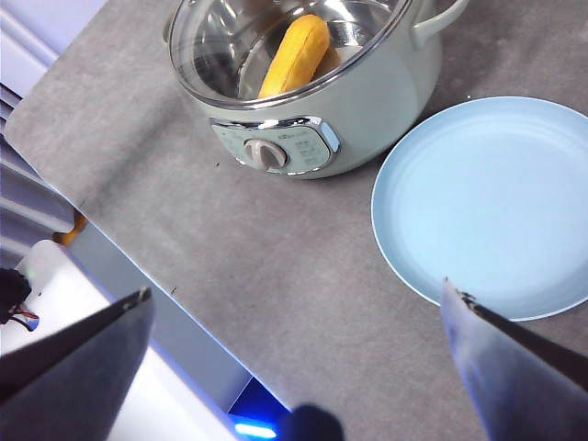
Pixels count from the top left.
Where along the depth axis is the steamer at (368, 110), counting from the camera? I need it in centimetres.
34.8
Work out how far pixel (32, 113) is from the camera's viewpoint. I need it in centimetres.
71.3
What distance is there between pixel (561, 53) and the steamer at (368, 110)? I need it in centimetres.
21.3
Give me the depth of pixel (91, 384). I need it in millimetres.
95
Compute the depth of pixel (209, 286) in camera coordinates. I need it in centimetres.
43.7
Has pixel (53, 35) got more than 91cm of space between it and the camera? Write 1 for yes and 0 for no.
1
